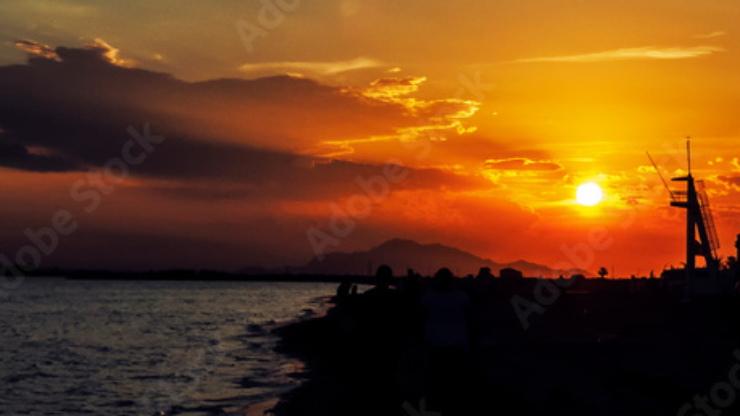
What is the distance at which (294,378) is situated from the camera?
1600 inches

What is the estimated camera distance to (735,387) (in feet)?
84.9

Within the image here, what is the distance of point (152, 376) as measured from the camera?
41.4 meters

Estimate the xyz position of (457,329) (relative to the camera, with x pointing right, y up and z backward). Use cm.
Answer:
(127, -183, -1797)

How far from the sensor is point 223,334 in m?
75.4

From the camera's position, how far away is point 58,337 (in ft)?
222

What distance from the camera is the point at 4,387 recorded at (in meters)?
36.9

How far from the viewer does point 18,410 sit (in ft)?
101

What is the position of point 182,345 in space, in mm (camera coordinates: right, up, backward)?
(-9919, -7304, -60883)

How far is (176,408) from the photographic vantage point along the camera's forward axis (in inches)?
1211

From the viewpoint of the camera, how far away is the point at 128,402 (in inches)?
1280
